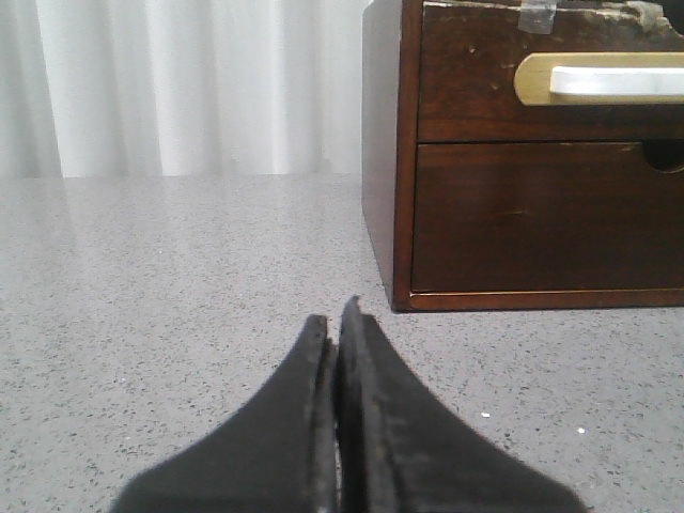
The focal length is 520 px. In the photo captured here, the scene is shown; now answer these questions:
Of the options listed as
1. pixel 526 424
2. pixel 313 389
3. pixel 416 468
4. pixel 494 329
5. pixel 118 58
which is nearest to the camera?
pixel 416 468

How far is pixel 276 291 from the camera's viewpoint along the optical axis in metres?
0.391

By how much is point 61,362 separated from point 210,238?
213 mm

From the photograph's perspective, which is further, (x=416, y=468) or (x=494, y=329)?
(x=494, y=329)

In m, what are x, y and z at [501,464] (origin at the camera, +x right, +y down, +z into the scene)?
(0.019, 0.028, 0.063)

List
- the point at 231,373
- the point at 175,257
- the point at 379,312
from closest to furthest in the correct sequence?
the point at 231,373 < the point at 379,312 < the point at 175,257

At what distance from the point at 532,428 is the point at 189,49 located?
621mm

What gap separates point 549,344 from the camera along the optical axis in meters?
0.319

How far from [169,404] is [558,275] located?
253mm

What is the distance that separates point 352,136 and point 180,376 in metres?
0.520

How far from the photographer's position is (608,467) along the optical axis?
22.7 cm

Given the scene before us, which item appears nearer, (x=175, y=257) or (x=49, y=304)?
(x=49, y=304)

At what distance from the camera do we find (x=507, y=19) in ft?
0.984

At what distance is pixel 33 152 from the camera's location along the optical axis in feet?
2.382

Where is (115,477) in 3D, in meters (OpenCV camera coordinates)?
(-0.095, 0.103, 0.222)

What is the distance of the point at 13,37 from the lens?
2.194 feet

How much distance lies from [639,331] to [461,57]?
8.03 inches

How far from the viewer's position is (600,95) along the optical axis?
0.285 meters

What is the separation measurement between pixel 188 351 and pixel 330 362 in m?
0.223

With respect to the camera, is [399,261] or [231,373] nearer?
[231,373]

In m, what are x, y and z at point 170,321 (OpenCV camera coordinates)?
(-0.114, 0.059, 0.349)

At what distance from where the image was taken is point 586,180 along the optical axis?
0.331 metres

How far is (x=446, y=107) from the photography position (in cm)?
31.5
